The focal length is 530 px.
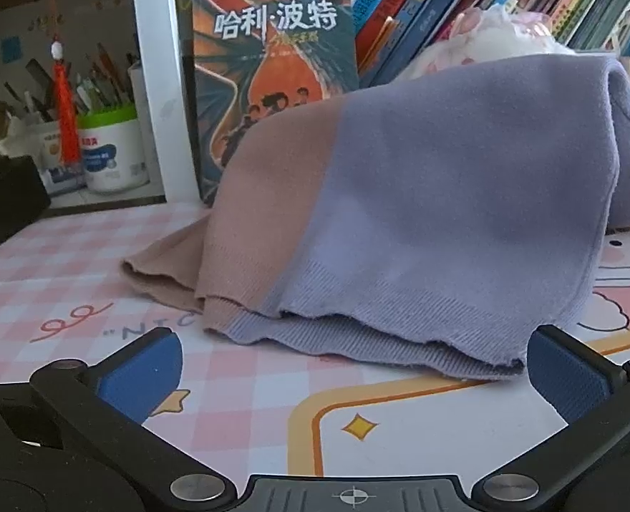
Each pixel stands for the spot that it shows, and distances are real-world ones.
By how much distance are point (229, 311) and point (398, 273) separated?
0.104m

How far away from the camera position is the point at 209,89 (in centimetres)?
52.0

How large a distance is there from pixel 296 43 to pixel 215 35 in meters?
0.088

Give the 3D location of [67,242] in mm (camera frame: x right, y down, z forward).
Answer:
(-248, -9, 495)

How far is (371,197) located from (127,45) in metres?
0.593

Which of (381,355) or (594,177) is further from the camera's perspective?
(594,177)

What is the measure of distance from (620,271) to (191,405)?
0.273 m

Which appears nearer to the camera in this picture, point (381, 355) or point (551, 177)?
point (381, 355)

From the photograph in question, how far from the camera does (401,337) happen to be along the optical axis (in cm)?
27.0

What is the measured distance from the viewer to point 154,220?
52.4 centimetres

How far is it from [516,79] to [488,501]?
32.0 centimetres

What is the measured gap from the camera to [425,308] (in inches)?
11.25

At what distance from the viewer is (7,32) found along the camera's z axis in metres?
0.783

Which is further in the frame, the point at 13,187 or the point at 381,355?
the point at 13,187

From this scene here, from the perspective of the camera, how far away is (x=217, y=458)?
0.705 feet

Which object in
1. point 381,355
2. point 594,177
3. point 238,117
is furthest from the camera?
point 238,117

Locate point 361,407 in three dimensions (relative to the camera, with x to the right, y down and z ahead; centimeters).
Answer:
(2.0, 6.9, 23.7)

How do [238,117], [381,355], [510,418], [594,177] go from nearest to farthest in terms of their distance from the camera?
[510,418] → [381,355] → [594,177] → [238,117]

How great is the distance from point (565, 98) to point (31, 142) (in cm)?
66.6

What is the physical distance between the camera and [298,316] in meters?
0.303

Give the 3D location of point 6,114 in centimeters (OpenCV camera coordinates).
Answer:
(-43.1, -18.2, 63.4)

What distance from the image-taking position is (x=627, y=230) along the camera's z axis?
0.367 meters

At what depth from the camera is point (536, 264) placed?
1.030ft
